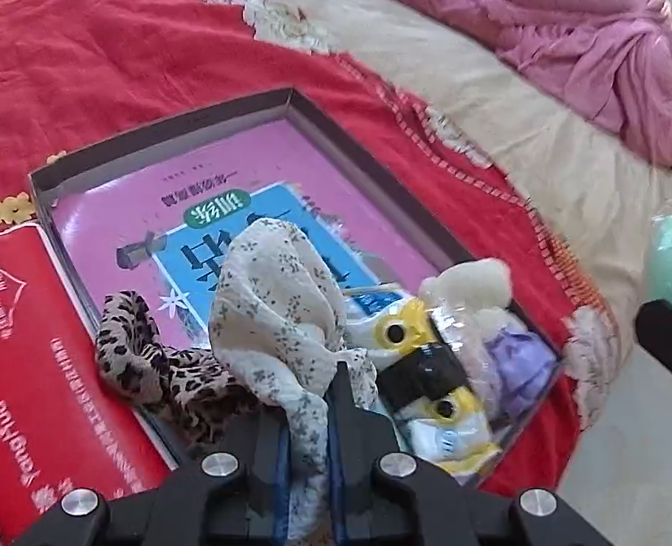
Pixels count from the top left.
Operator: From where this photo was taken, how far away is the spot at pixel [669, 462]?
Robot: The depth is 91.1 cm.
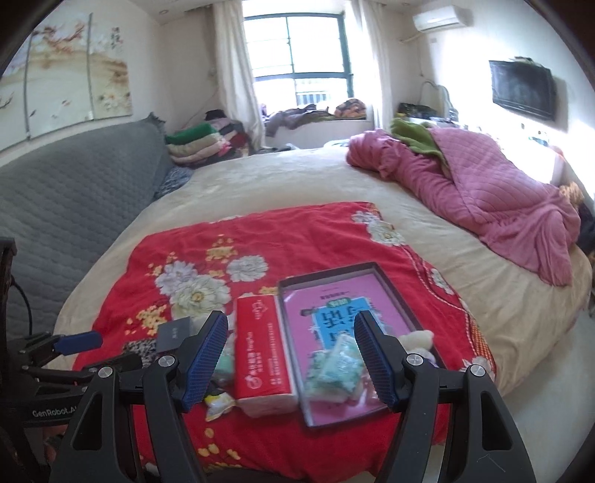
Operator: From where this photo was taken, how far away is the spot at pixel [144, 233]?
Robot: The depth is 83.8 cm.
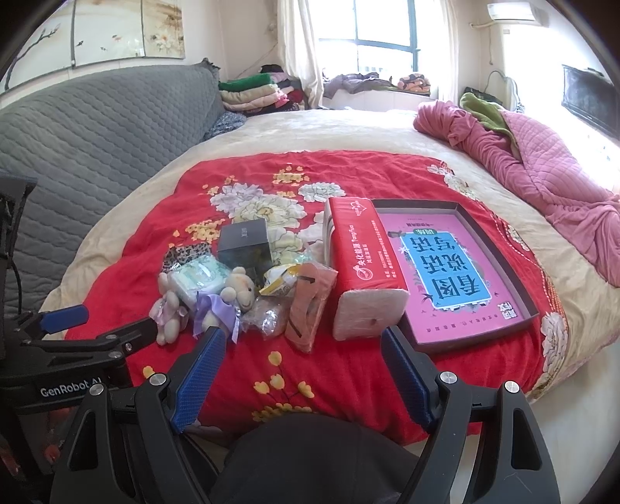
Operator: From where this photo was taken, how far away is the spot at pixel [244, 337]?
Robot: The depth is 27.7 cm.
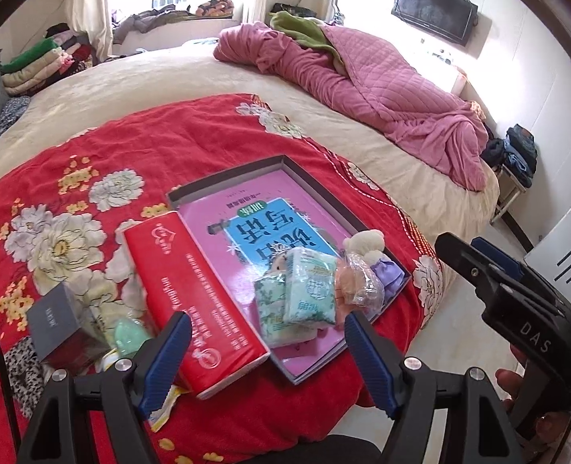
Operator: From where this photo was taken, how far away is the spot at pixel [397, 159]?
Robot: The depth is 58.8 cm.
